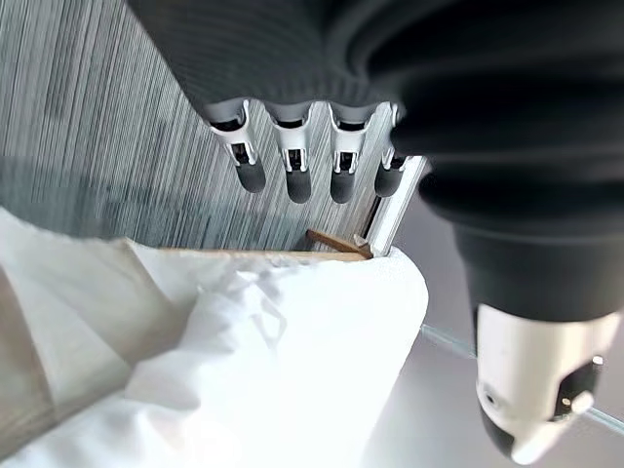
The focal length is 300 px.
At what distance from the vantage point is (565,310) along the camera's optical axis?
0.203ft

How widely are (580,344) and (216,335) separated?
211mm

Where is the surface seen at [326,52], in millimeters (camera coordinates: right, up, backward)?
(2, 41, -64)

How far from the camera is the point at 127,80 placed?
0.589 metres

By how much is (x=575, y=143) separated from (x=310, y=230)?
1231mm

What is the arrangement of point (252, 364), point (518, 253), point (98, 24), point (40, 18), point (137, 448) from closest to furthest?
point (518, 253), point (137, 448), point (252, 364), point (40, 18), point (98, 24)

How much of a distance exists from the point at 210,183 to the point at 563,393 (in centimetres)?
85.4

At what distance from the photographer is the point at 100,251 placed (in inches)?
14.97

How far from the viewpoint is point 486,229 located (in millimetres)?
63

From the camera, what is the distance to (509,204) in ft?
0.189

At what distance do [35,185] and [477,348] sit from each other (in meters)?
0.738

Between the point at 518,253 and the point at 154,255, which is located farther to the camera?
the point at 154,255

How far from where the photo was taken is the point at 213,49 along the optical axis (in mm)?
69

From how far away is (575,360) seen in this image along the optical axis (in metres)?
0.067

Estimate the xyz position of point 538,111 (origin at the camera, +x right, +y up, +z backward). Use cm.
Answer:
(3.5, 2.2, -4.8)

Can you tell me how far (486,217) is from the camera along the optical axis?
0.200ft

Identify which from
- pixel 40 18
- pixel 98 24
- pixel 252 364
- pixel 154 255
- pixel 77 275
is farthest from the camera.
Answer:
pixel 98 24

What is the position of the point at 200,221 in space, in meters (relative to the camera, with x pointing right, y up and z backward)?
(-0.331, 0.079, -0.850)

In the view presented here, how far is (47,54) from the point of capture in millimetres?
489

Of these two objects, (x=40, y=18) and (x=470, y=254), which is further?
(x=40, y=18)

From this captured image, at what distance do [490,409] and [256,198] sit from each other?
3.105ft

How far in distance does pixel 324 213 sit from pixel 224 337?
111.3cm

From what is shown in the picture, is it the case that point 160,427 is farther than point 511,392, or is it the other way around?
point 160,427
